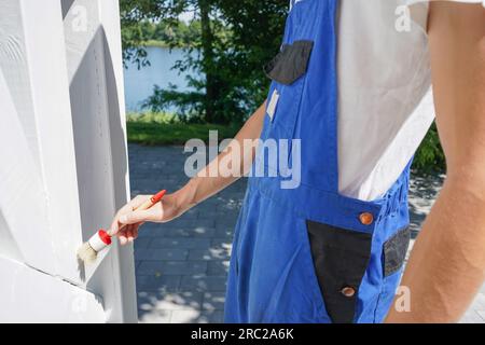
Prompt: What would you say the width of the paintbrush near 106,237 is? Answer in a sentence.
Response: From the image, the width of the paintbrush near 106,237 is estimated at 0.03m.

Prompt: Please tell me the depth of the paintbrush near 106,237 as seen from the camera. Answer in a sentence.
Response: From the lens, the paintbrush near 106,237 is about 1.30m away.

